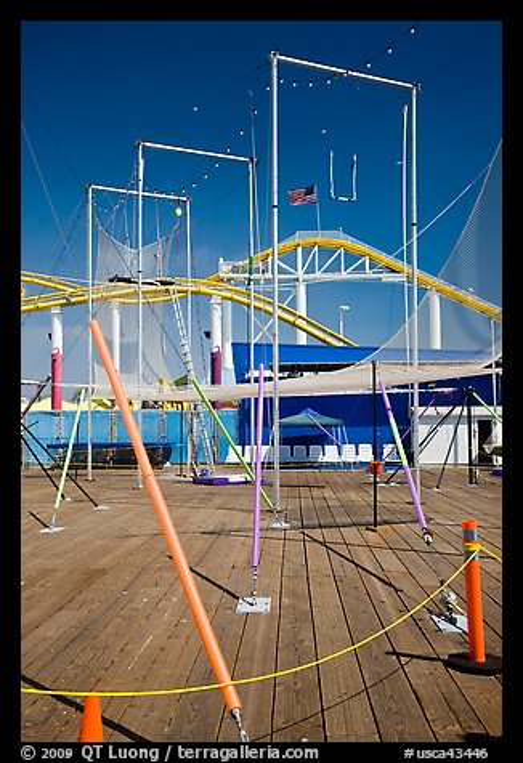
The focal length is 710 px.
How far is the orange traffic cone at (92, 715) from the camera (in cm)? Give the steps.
Edge pixels: (91, 694), (91, 742)
True span ≈ 19.5 cm
Span in the image = 742 - 694 = 48 px
Depth = focal length * true span / span in the image = 710 * 19.5 / 48 = 288.4 cm
